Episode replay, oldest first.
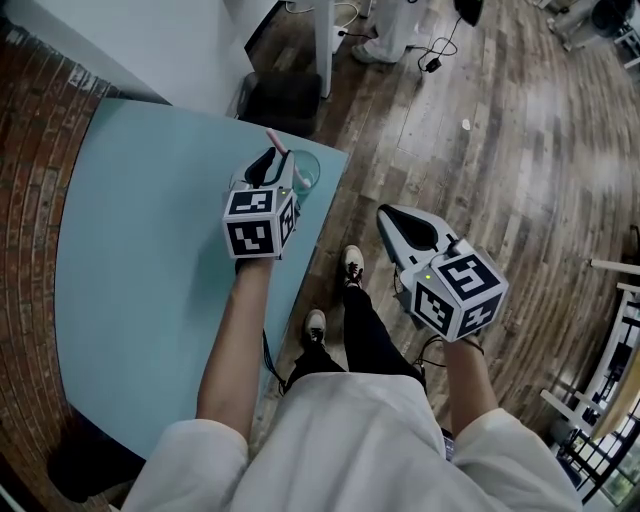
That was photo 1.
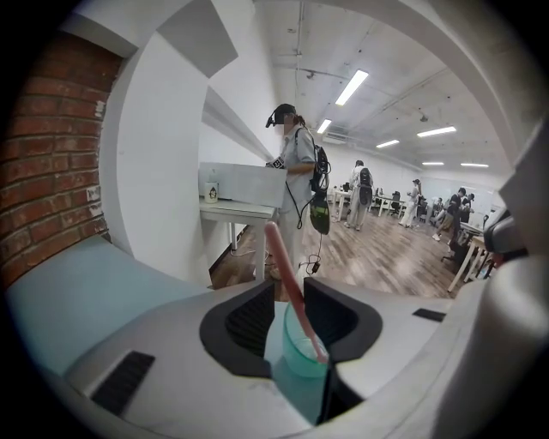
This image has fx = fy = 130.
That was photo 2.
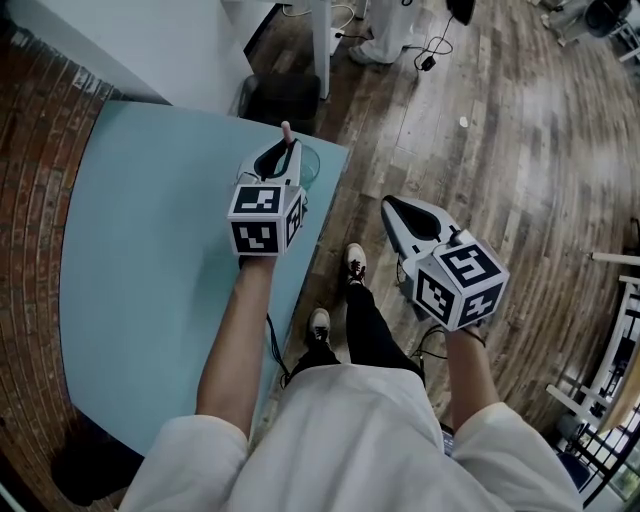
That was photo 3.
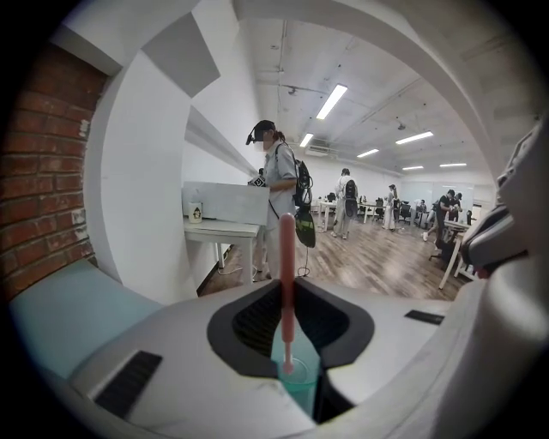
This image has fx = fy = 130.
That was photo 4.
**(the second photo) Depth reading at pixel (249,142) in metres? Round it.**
1.8

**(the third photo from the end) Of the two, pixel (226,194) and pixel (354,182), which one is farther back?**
pixel (354,182)

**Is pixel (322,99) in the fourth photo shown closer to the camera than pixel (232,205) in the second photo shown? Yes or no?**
No.

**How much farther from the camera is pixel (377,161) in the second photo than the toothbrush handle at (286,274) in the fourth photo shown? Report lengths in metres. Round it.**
4.0

